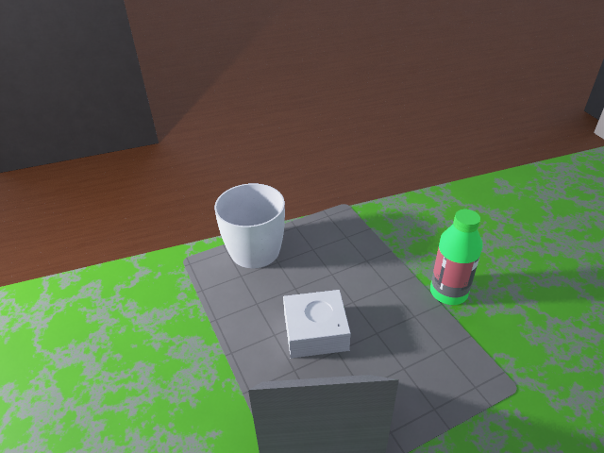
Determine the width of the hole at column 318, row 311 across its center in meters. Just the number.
0.036
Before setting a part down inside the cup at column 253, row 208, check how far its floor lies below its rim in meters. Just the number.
0.090
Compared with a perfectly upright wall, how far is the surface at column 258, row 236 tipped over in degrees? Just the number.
3
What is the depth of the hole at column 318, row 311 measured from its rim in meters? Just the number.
0.003
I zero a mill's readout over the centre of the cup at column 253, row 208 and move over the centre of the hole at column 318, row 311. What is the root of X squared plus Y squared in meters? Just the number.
0.178
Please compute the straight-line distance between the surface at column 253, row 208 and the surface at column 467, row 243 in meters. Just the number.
0.326
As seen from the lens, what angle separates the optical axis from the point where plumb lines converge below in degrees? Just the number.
49
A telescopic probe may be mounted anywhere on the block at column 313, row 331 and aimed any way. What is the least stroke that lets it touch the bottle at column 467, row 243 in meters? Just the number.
0.133
